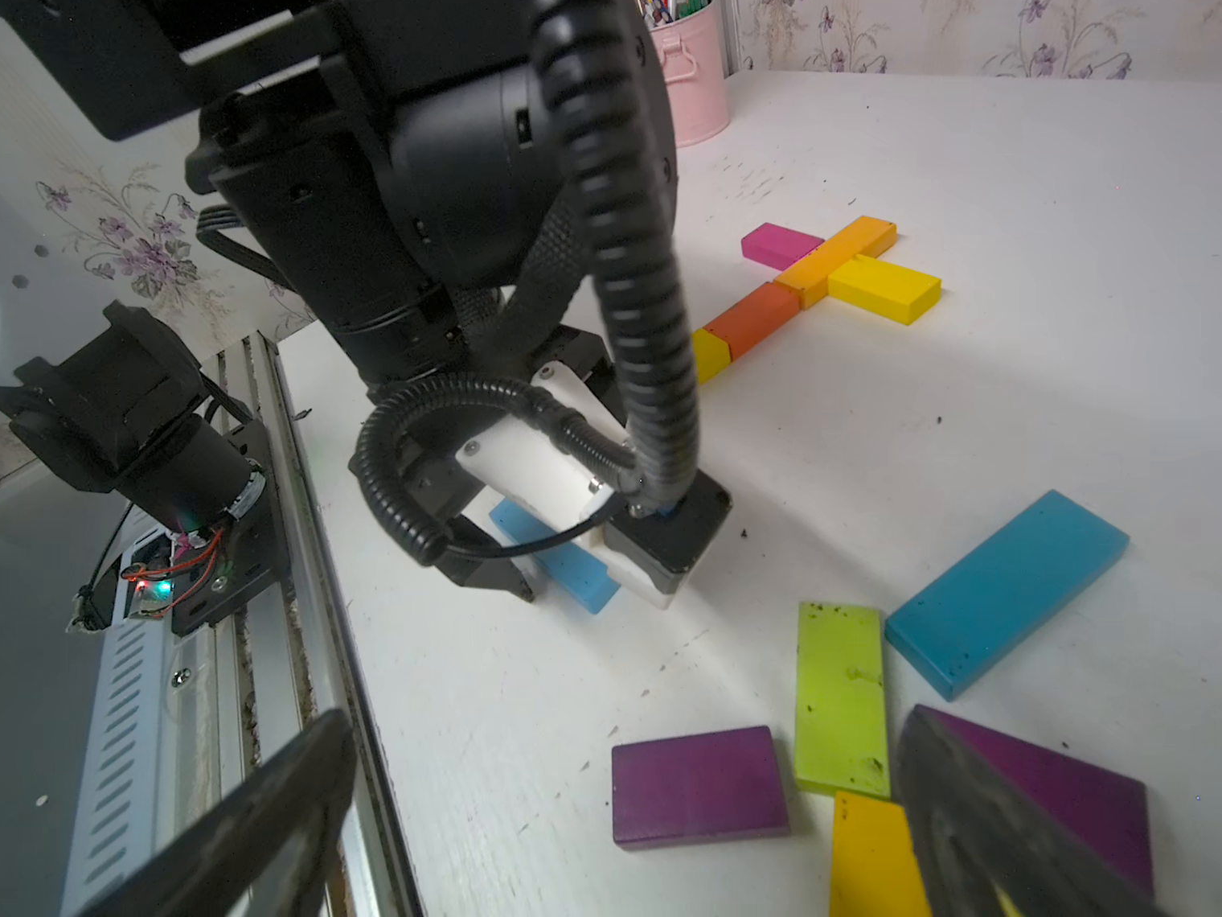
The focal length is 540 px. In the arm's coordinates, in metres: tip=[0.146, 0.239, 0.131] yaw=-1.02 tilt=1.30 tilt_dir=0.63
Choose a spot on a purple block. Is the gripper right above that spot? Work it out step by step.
Purple block: pixel (698, 783)
Where the gripper would land: (726, 890)
Error right in the image ≈ -0.004 m
Error up in the image ≈ 0.026 m
Image right, in the arm's axes = (cos(yaw), sin(yaw)) = (cos(-1.02), sin(-1.02)) = (0.523, -0.852)
Image up, in the arm's axes = (-sin(yaw), cos(yaw)) = (0.852, 0.523)
Move = error right · image right + error up · image up = -0.004 · (0.523, -0.852) + 0.026 · (0.852, 0.523) = (0.020, 0.017) m
New position = tip + move = (0.146, 0.239) + (0.020, 0.017) = (0.166, 0.256) m
Distance to move = √(0.020² + 0.017²) = 0.026 m
Lined up (within 0.02 m)? 0.026 ≥ 0.02, so no
